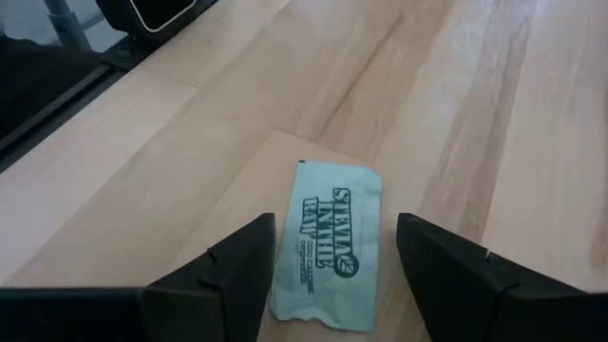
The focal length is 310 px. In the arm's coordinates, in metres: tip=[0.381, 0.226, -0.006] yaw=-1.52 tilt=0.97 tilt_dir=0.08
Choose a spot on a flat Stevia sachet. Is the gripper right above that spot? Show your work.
Flat Stevia sachet: at (328, 246)
Going straight down, the gripper lands at: (334, 228)
Offset right in the picture ~ -0.002 m
Offset up in the picture ~ -0.007 m
Picture right, in the arm's axes = (cos(yaw), sin(yaw)) = (cos(-1.52), sin(-1.52)) = (0.051, -0.999)
Picture up, in the arm's axes = (-sin(yaw), cos(yaw)) = (0.999, 0.051)
Move = offset right * picture right + offset up * picture up = -0.002 * (0.051, -0.999) + (-0.007) * (0.999, 0.051) = (-0.007, 0.002) m
New position = tip + move = (0.381, 0.226) + (-0.007, 0.002) = (0.374, 0.228) m
Distance to move = sqrt((-0.007)**2 + 0.002**2) = 0.007 m
Lined up (within 0.02 m)? 0.007 < 0.02, so yes
